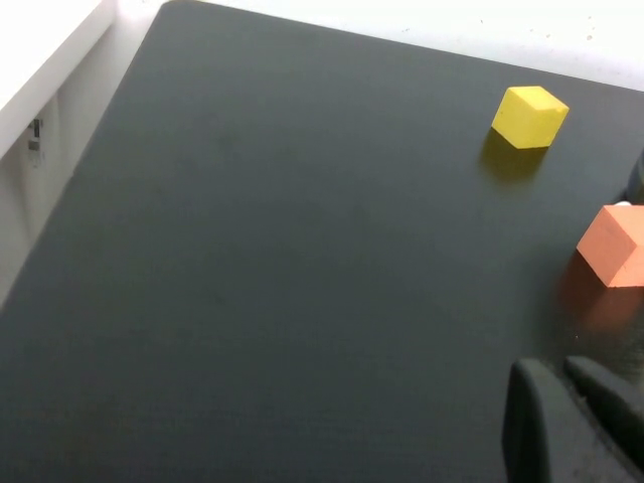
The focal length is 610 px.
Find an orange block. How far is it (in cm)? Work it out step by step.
Location: (611, 246)
Edges: (610, 205), (610, 286)
Apparent size = 286 - 205 = 81 px
Physical size ≈ 4.9 cm
Depth = focal length * physical size / apparent size = 610 * 4.9 / 81 = 36.9 cm
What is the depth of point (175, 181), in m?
0.359
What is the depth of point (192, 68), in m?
0.474
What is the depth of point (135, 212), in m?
0.329
